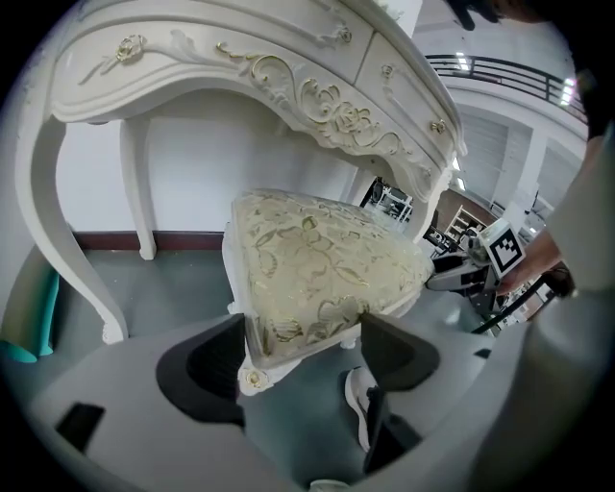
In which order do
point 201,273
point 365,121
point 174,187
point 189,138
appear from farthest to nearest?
point 201,273, point 174,187, point 189,138, point 365,121

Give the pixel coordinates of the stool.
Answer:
(317, 270)

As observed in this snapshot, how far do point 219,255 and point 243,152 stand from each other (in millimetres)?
466

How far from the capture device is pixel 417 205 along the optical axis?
40.9cm

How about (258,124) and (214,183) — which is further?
(214,183)

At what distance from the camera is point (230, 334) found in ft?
0.197

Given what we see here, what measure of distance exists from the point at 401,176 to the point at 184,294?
0.748m

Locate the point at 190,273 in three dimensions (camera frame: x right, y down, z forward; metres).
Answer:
(-0.469, 0.107, 0.506)

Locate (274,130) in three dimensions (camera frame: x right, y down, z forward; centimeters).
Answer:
(-10.5, -40.7, 41.8)

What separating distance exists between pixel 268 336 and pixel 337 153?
2.121 ft

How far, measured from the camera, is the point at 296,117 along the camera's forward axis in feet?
0.438

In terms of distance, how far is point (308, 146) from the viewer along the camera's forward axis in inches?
19.92

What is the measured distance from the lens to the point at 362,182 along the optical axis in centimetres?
62.7

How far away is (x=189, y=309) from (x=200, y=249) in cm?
30.9

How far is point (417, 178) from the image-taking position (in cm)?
25.5

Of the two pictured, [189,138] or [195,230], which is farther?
[195,230]

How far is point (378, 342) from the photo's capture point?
63mm

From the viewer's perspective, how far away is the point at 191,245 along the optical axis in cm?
57.6
